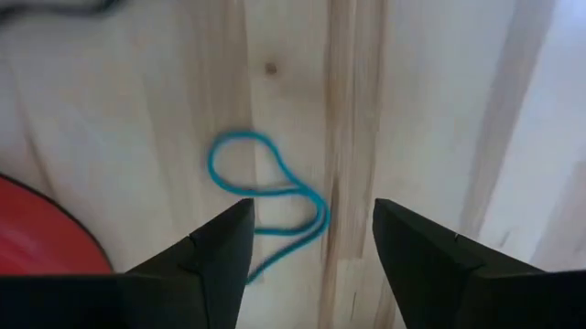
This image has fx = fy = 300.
- What is the two-direction offset between the gripper axis and the red disc located at (x=49, y=246) (centimeters)? Digits only. Count right and up as positive.
= (-11.6, -2.3)
- Depth reading at the red disc located at (x=49, y=246) (centimeters)? Digits only.
= 12.8
